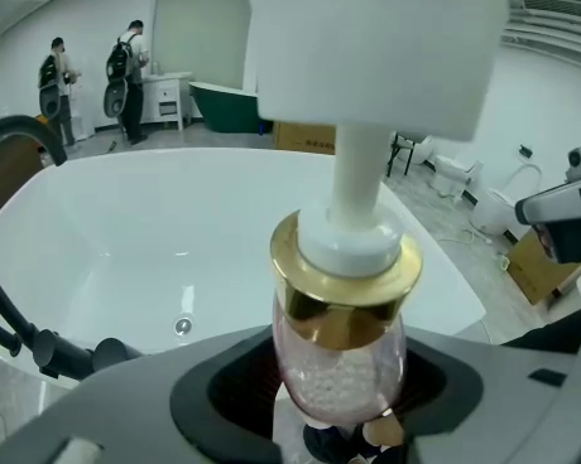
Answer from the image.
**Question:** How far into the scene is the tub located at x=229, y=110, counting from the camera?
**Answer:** 228.2 cm.

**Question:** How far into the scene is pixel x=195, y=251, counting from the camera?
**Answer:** 84.3 cm.

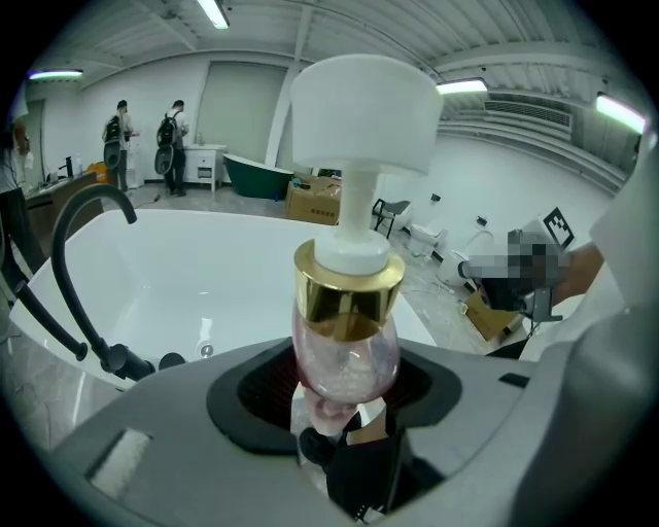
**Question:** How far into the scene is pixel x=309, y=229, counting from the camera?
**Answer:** 82.4 cm.

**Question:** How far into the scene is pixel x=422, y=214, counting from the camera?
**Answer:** 324.2 cm.

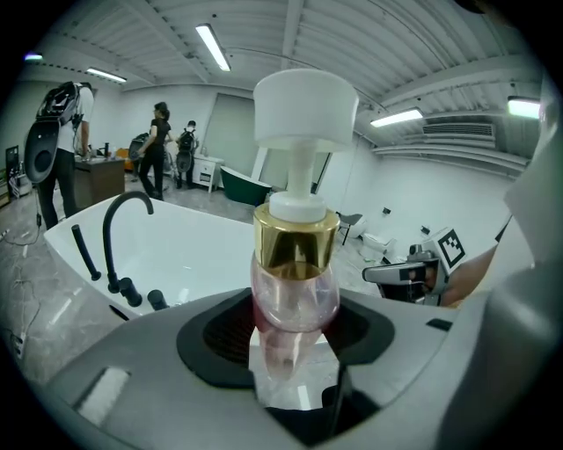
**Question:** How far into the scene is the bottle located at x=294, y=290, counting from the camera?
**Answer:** 7.4 cm.

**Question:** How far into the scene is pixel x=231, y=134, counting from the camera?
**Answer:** 295.6 cm.

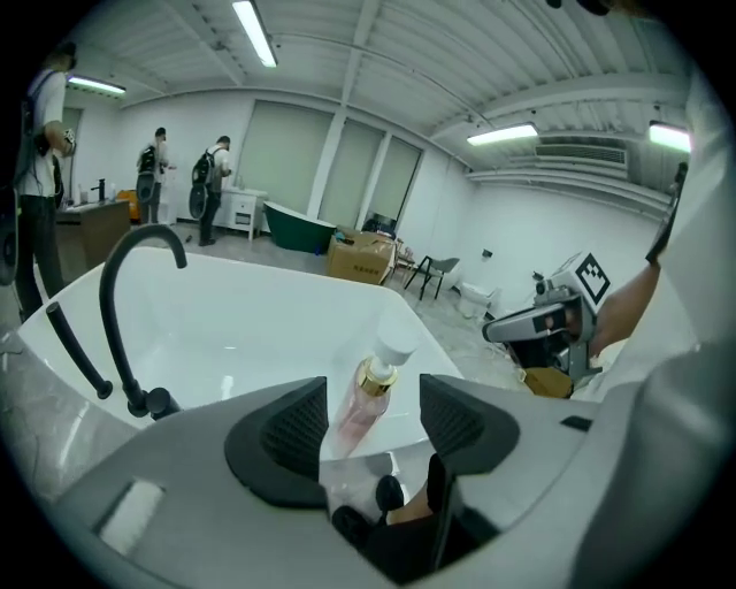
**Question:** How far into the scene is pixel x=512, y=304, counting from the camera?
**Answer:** 253.0 cm.

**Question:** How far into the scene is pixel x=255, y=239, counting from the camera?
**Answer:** 261.8 cm.

